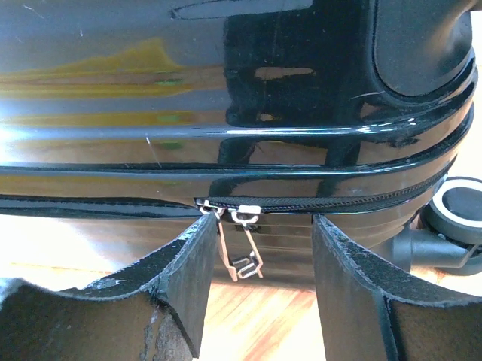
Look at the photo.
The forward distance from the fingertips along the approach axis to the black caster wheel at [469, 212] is 0.03 m.
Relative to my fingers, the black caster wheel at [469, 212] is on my right.
